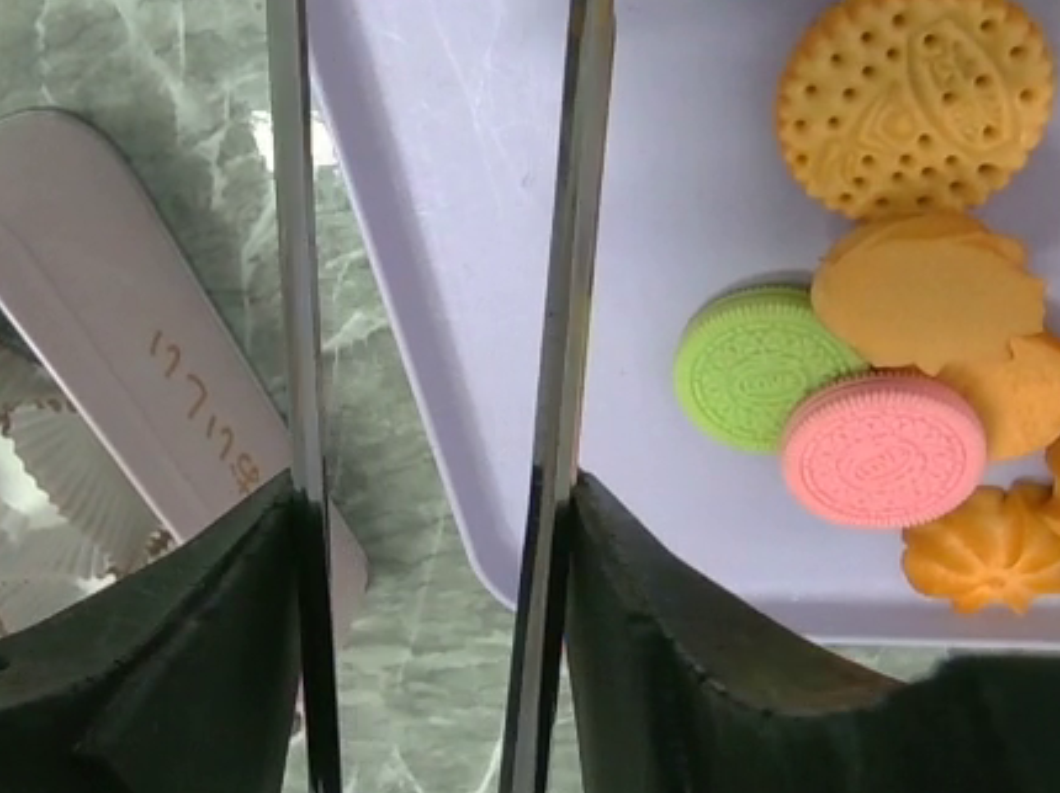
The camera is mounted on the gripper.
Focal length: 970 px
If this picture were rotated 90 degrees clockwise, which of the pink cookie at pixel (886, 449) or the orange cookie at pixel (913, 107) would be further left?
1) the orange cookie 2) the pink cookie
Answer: 2)
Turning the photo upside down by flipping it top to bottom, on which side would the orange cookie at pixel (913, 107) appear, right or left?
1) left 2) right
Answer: 2)
